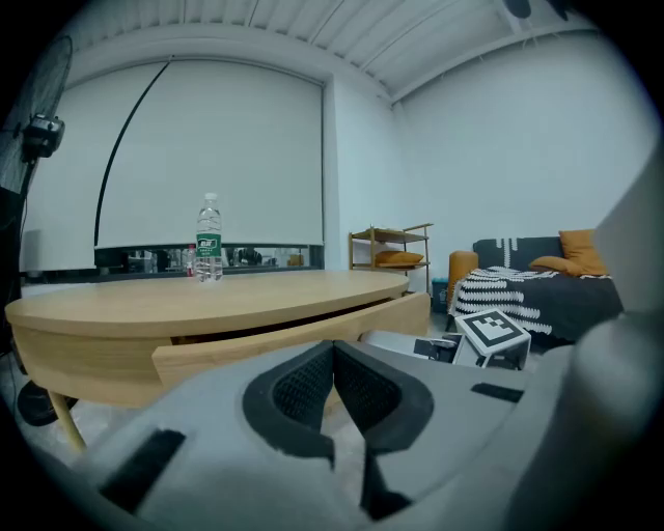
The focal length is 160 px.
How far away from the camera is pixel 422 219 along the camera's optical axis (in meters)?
1.607

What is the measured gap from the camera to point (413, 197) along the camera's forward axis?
166.9cm

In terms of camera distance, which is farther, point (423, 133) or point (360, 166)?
point (423, 133)

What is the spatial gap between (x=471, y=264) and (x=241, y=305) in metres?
1.292

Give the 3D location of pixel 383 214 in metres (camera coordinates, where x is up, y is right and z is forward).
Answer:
(0.486, 0.478, 1.418)

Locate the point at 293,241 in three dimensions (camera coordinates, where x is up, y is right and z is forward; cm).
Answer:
(18.6, -31.2, 119.0)

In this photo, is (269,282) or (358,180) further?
(358,180)

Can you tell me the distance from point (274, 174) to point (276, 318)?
1.264 meters

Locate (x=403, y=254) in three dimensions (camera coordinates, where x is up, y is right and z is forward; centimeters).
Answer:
(8.2, 55.0, 117.3)

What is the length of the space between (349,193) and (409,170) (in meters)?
1.108

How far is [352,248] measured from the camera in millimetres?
1173

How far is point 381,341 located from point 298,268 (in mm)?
1246

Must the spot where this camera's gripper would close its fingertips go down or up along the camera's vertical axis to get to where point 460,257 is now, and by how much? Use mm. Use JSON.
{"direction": "up", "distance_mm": 98}

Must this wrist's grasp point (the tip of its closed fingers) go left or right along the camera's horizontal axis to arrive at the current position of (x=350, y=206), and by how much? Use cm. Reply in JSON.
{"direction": "right", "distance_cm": 12.7}

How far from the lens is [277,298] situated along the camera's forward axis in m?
0.200

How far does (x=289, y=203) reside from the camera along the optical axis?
1.163m

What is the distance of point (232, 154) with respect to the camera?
35.34 inches

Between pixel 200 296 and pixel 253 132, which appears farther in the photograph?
pixel 253 132

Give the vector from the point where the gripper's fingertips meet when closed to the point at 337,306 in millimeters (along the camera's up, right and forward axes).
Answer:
(0, -2, 86)

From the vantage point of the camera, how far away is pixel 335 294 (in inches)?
8.69

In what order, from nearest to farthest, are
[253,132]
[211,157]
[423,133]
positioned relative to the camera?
1. [211,157]
2. [253,132]
3. [423,133]

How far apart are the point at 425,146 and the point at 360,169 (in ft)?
3.395

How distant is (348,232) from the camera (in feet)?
3.916

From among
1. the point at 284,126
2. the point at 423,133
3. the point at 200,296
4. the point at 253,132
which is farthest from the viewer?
the point at 423,133

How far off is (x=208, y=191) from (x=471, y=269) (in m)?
1.889

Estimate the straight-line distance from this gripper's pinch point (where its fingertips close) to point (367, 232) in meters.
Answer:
0.976

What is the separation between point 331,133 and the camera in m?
1.183
